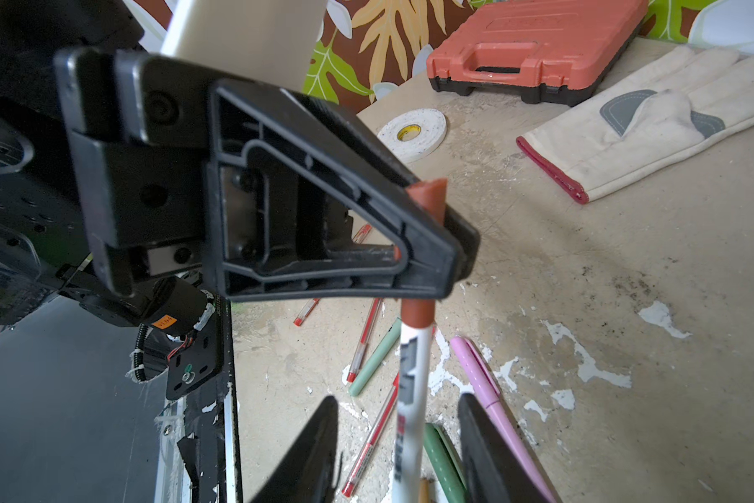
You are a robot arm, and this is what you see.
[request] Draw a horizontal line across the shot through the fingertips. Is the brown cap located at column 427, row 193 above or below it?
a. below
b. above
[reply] b.
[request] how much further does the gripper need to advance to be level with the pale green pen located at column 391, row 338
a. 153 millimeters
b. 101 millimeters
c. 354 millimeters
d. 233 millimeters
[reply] a.
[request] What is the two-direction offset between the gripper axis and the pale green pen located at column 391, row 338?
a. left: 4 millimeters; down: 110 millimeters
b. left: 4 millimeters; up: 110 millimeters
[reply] a.
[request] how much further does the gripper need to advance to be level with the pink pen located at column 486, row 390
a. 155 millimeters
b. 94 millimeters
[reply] b.
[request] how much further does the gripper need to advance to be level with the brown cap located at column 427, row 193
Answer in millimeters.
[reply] 16 millimeters
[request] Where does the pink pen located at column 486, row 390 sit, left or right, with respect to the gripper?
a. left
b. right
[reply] b.
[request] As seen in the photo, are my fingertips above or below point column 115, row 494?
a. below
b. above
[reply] b.
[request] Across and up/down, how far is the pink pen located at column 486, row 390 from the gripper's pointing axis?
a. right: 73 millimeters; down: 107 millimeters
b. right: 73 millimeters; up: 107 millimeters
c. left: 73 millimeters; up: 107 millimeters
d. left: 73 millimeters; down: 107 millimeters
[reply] a.
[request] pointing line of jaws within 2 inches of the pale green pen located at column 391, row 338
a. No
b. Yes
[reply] a.
